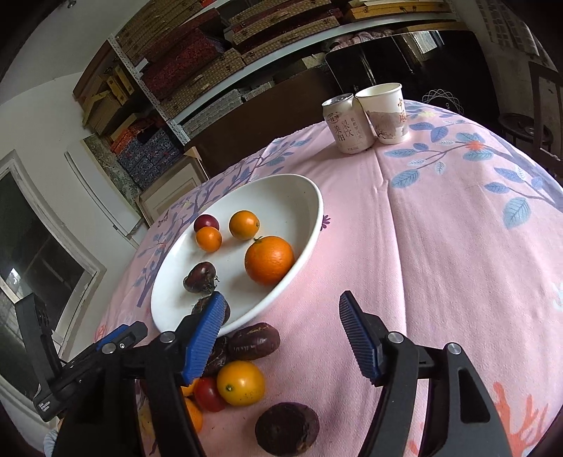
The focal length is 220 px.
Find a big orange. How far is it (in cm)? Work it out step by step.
Location: (268, 259)
Endpoints: (252, 279), (284, 240)
Size in pixels = √((284 - 252)² + (279 - 240)²) = 50 px
Physical size ≈ 4.3 cm
Depth = focal length × physical size / size in pixels = 220 × 4.3 / 50 = 18.9 cm
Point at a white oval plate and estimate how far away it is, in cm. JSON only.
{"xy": [286, 204], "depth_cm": 28.4}
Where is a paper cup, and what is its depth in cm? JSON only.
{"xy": [382, 102], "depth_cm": 22.3}
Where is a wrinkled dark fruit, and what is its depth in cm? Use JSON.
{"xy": [255, 341], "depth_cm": 13.9}
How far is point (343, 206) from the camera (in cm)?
23.6
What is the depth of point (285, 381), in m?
0.135
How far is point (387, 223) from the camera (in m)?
0.187
